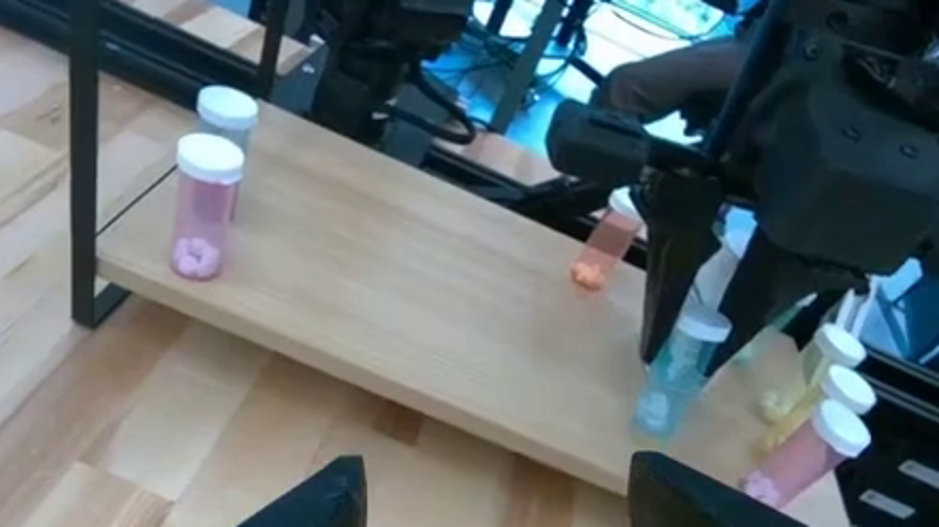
The white cap at [210, 158] within 400 millimetres of the fingers' ends? Write 1 for yes and 0 for no. Answer: 1
Find: distance between gripper tips and the blue vial at [675, 382]. No need to be exact. Answer in a sentence. Answer: The blue vial at [675, 382] is 244 millimetres away.
